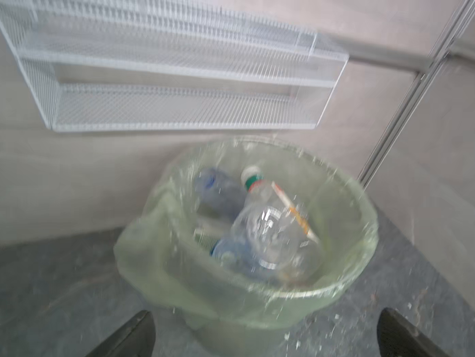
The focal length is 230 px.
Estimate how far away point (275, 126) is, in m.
0.43
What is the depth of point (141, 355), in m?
0.09
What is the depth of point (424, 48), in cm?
61.6
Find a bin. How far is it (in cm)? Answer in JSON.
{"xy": [240, 314], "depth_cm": 20.3}
